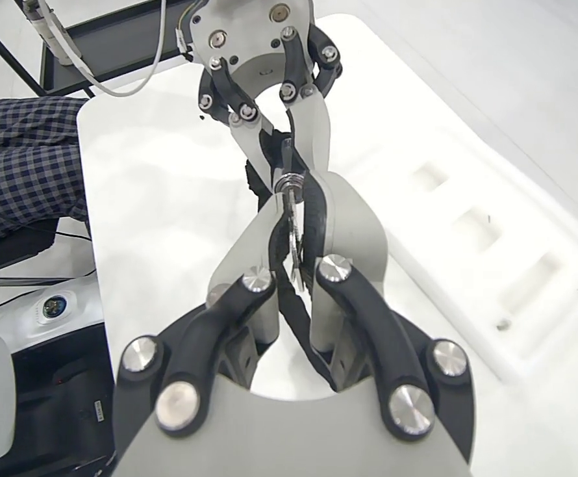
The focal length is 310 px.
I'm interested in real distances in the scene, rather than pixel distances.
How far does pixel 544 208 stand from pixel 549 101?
1.314 meters

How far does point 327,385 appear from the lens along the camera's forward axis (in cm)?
37.1

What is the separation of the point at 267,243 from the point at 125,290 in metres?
0.386

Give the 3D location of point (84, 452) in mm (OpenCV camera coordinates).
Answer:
(-410, 427, 659)

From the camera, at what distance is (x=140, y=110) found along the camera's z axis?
54.2 centimetres

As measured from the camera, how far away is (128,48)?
3.034ft

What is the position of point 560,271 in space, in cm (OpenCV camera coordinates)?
(33.0, 4.4, 35.5)

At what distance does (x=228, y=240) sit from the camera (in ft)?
1.450

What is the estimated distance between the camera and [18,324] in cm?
65.6

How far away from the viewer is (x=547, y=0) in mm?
1483

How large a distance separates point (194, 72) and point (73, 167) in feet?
0.981

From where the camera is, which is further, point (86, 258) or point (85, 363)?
point (86, 258)

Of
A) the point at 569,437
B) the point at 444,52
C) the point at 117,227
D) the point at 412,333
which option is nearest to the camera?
the point at 412,333

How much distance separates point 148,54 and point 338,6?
1.261 m

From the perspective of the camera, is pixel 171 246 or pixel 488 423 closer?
pixel 488 423

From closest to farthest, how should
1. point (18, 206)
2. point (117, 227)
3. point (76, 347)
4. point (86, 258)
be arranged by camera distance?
point (117, 227) < point (18, 206) < point (76, 347) < point (86, 258)

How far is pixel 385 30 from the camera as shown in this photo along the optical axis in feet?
4.834

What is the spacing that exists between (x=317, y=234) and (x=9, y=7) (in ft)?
10.278

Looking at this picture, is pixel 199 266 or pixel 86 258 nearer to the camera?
pixel 199 266

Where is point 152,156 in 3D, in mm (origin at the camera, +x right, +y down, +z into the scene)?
(-228, -134, 501)

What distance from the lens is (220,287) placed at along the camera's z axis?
0.305ft

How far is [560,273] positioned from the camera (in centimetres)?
35.4

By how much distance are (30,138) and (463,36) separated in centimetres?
186.6
